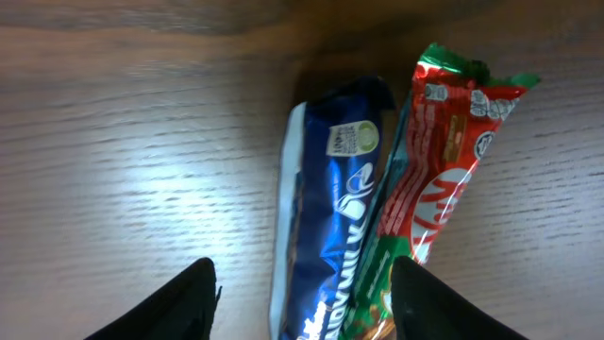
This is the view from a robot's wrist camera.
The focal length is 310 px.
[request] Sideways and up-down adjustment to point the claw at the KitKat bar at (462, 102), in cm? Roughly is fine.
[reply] right: 5, up: 5
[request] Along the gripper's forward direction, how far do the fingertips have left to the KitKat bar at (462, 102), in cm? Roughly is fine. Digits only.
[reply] 2
